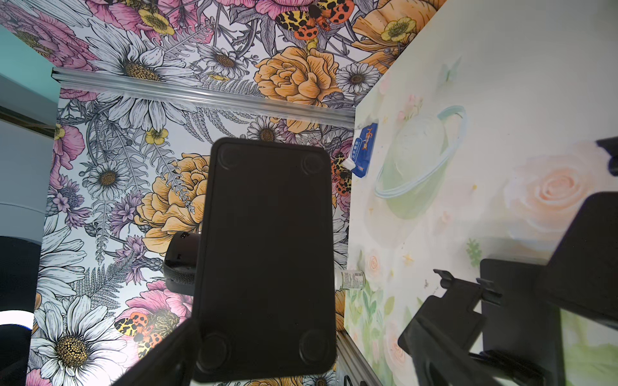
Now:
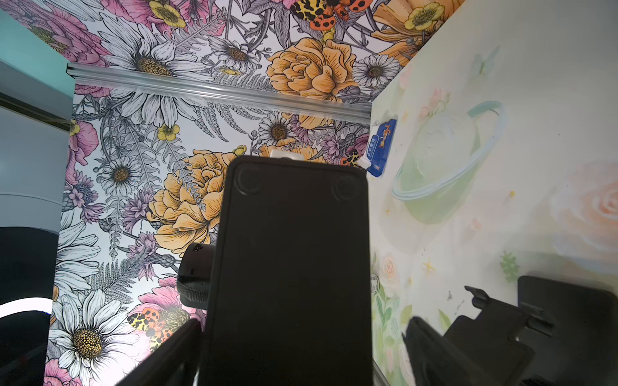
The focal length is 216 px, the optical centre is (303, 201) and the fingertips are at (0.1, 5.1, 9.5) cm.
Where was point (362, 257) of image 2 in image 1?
[326, 229]
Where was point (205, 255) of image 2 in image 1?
[192, 242]
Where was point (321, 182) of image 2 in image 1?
[292, 159]
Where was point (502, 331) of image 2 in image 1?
[462, 304]
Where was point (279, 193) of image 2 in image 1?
[258, 170]
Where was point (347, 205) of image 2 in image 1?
[314, 179]
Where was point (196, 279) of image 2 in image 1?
[183, 264]
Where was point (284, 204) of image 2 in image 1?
[262, 179]
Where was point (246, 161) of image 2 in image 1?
[227, 142]
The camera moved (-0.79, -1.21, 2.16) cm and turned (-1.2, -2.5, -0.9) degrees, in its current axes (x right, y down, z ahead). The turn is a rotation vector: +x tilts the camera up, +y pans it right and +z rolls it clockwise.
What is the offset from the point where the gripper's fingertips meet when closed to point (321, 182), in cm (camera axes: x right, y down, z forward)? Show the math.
In image 1: (292, 159)
Lens distortion: small, but non-square pixels can throw off triangulation
Estimated depth ~ 8.2 cm
Right of the camera = (x - centre x) * depth / focal length = (321 - 303) * 8.2 / 216 = 0.7 cm
Down from the camera = (y - centre y) * depth / focal length = (182 - 201) * 8.2 / 216 = -0.7 cm
Offset = (right, down, depth) - fingertips = (0.7, -0.7, 8.2) - (0.1, 5.1, 9.5) = (0.6, -5.8, -1.3) cm
If I closed now, would that point be between the fingertips? no
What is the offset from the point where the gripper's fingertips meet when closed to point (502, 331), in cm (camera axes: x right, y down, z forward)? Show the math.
In image 1: (462, 304)
Lens distortion: small
Corrected for the turn = (462, 304) rotated by (1.2, 2.5, 0.9) degrees = (474, 304)
Parallax in x = 474 - 502 = -28 px
Pixels from centre = 474 - 303 = 171 px
Depth = (focal length * move right - pixels from centre * move ahead) / parallax = (216 * (-0.79) - 171 * 2.16) / (-28) = (-170.64 - 369.36) / (-28) = -540 / (-28) = 19.3 cm
Right of the camera ~ 17.9 cm
Down from the camera ~ 10.8 cm
Offset = (right, down, depth) - fingertips = (17.9, 10.8, 19.3) - (0.1, 5.1, 9.5) = (17.8, 5.7, 9.8) cm
If I closed now, would that point be between the fingertips? no
